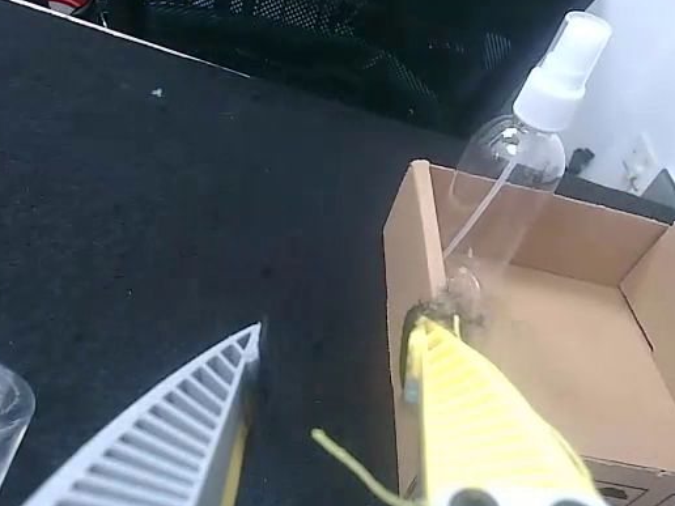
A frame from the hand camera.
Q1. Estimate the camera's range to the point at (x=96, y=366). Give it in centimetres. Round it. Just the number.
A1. 23

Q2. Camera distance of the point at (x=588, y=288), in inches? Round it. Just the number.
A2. 14

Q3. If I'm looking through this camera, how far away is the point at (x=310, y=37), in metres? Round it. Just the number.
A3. 0.60

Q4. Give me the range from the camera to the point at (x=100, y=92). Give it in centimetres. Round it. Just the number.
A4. 37

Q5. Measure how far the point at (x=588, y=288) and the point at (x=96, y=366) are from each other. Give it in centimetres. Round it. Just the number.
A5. 27

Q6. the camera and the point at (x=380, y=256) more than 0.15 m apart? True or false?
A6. true

